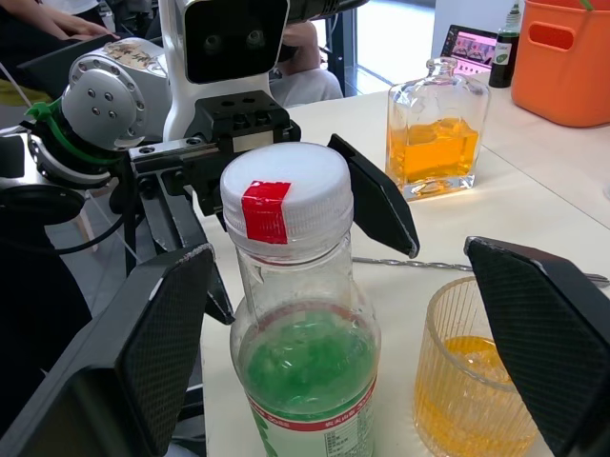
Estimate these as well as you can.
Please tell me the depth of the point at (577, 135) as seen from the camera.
Approx. 20.1 in.
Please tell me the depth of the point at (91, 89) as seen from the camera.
Approx. 9.1 in.
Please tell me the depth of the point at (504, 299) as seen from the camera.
Approx. 3.3 in.
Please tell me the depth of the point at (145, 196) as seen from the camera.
Approx. 5.8 in.
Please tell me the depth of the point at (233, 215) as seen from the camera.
Approx. 4.0 in.
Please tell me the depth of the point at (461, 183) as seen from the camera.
Approx. 16.6 in.
